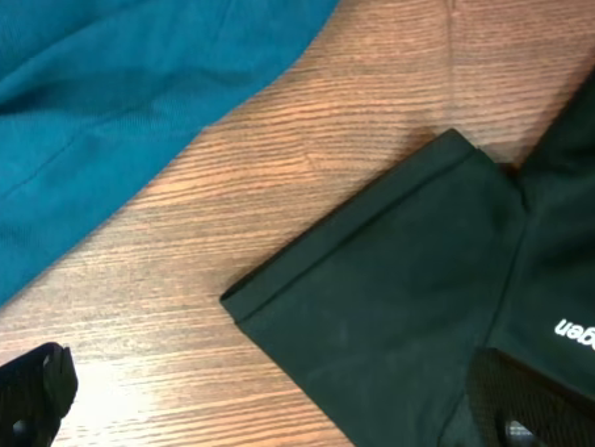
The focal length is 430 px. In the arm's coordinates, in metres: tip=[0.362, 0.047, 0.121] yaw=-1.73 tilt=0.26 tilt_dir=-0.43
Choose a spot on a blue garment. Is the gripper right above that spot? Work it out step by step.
Blue garment: pixel (28, 112)
Where the gripper would land: (254, 229)
Gap right in the picture: about -0.111 m
Gap up in the picture: about 0.059 m
Picture right, in the arm's axes = (cos(yaw), sin(yaw)) = (cos(-1.73), sin(-1.73)) = (-0.159, -0.987)
Picture up, in the arm's axes = (-sin(yaw), cos(yaw)) = (0.987, -0.159)
Move = gap right * picture right + gap up * picture up = -0.111 * (-0.159, -0.987) + 0.059 * (0.987, -0.159) = (0.076, 0.100) m
New position = tip + move = (0.362, 0.047) + (0.076, 0.100) = (0.438, 0.147) m
Distance to move = sqrt(0.076^2 + 0.100^2) = 0.126 m
Lined up (within 0.02 m)? 0.126 >= 0.02, so no
